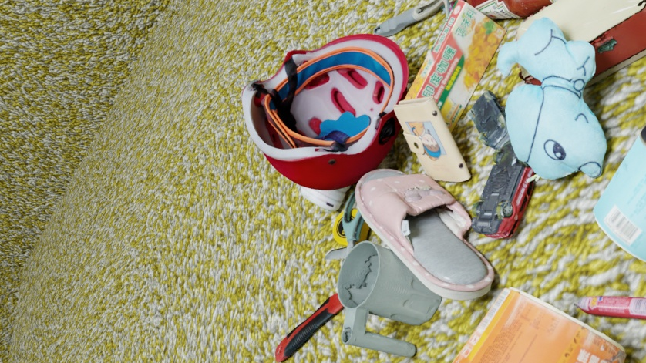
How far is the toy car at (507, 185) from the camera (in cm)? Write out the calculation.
Edge pixels: (510, 144), (475, 231)
Actual size ≈ 10.6 cm
Size in the image = √((510 - 475)² + (231 - 144)²) = 94 px
Focal length ≈ 710 px
Depth = focal length × actual size / size in the image = 710 × 10.6 / 94 = 80.1 cm
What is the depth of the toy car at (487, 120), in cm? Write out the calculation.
Edge pixels: (478, 98), (503, 146)
Actual size ≈ 6.7 cm
Size in the image = √((503 - 478)² + (146 - 98)²) = 54 px
Depth = focal length × actual size / size in the image = 710 × 6.7 / 54 = 88.1 cm
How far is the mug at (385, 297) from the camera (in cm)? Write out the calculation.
Edge pixels: (388, 249), (389, 353)
Actual size ≈ 12.7 cm
Size in the image = √((389 - 388)² + (353 - 249)²) = 104 px
Depth = focal length × actual size / size in the image = 710 × 12.7 / 104 = 86.7 cm
